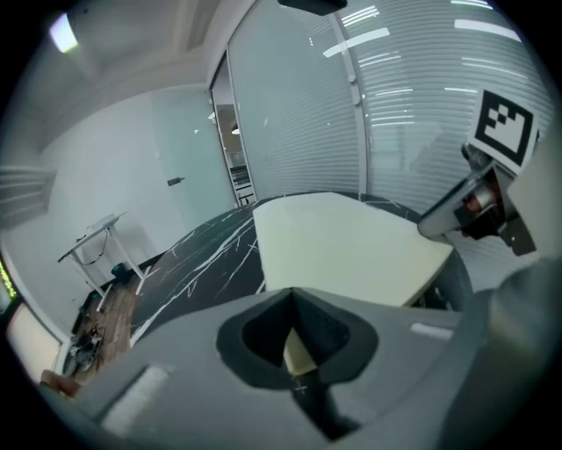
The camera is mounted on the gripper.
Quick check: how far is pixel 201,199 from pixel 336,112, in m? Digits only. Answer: 1.873
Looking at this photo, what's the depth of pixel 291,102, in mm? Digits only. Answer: 579
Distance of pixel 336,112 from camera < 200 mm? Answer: no
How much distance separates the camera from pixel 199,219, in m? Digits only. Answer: 1.710
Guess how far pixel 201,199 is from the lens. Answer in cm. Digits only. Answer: 167.8
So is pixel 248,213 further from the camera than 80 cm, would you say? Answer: no
